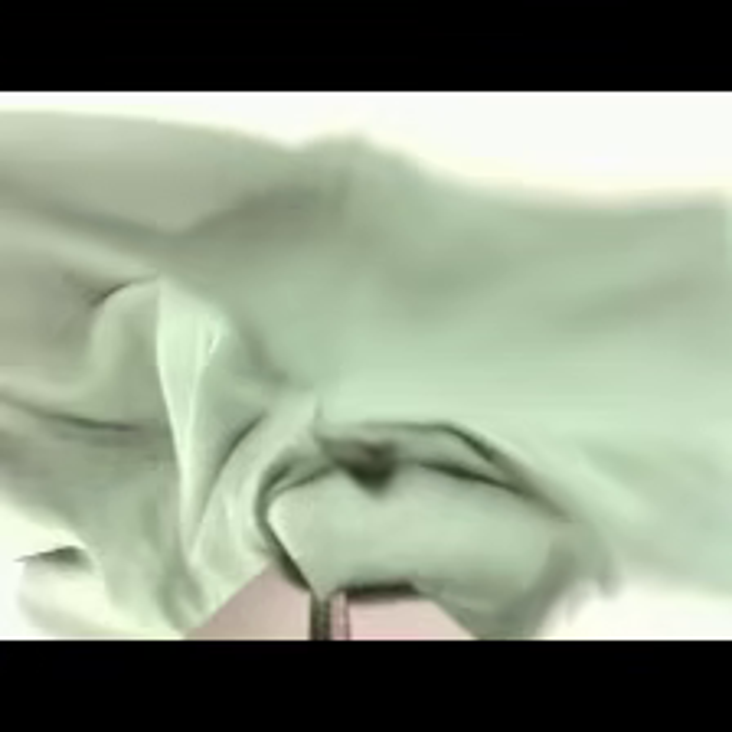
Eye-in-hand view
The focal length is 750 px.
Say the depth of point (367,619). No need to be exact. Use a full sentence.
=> In this image, the depth of point (367,619) is roughly 6 inches.
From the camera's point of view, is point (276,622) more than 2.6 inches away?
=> yes
